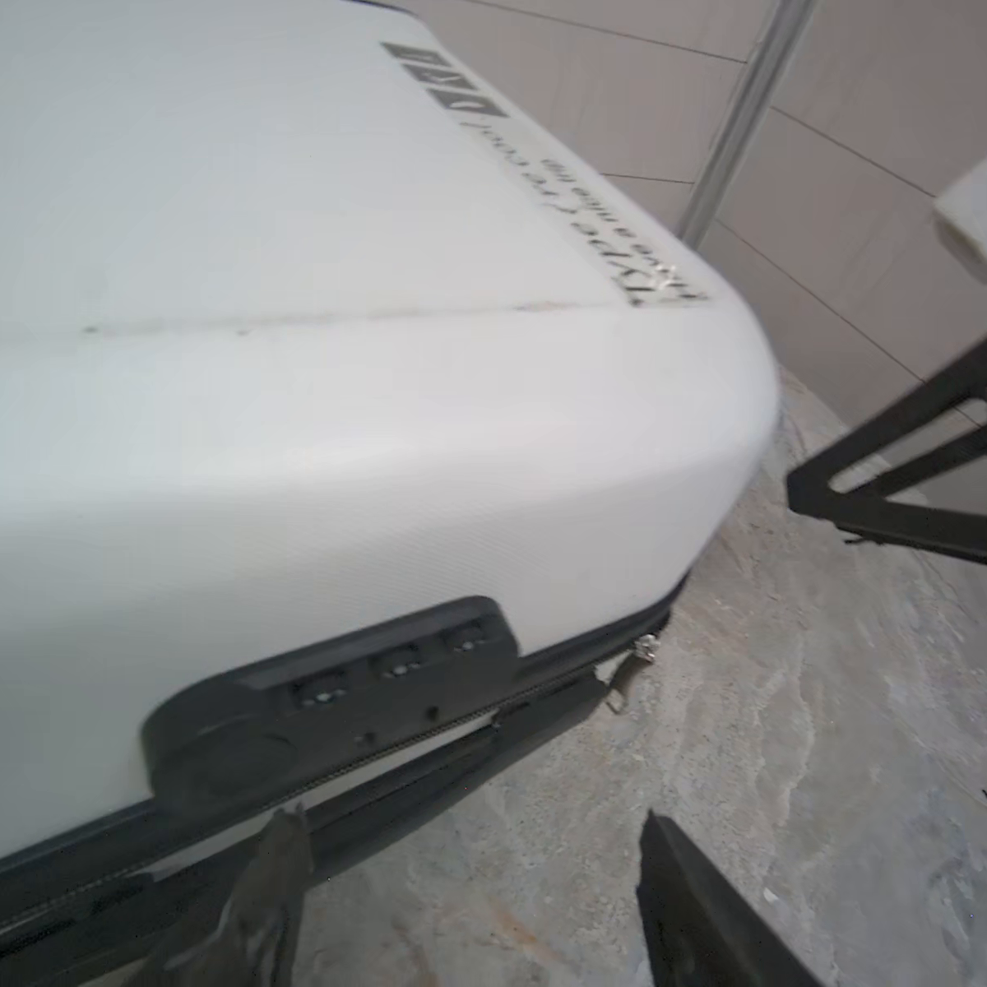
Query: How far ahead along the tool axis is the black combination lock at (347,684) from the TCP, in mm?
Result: 27 millimeters forward.
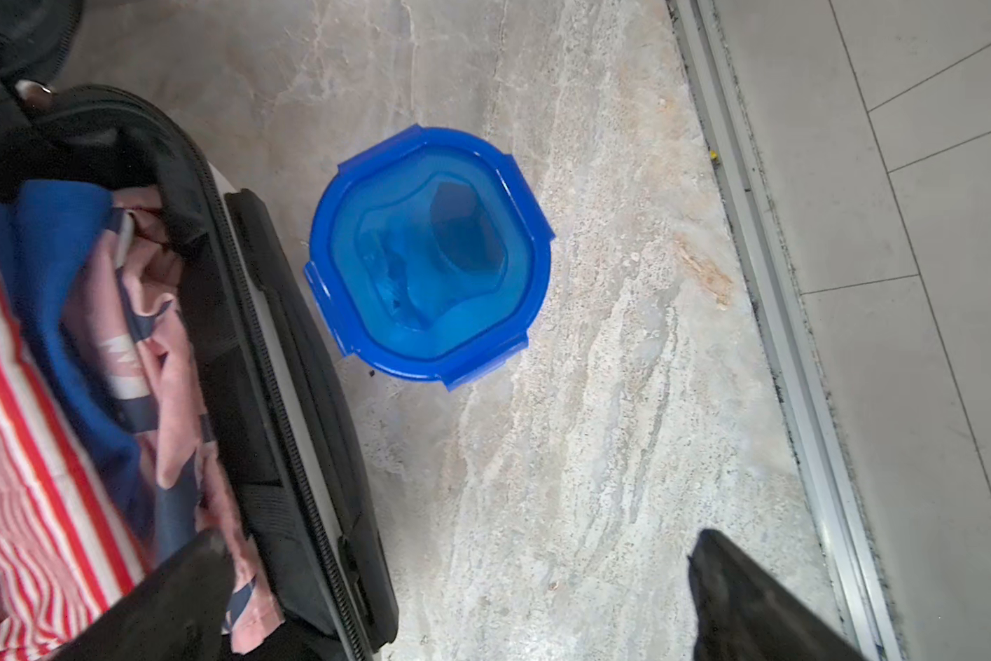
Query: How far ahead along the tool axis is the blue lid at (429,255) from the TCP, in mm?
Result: 114 millimeters forward.
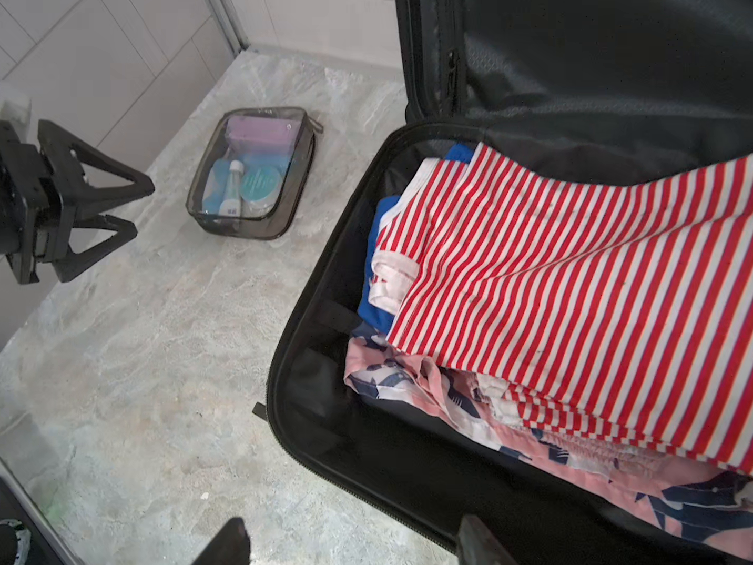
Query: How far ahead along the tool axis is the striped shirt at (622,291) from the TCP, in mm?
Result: 170 millimeters forward.
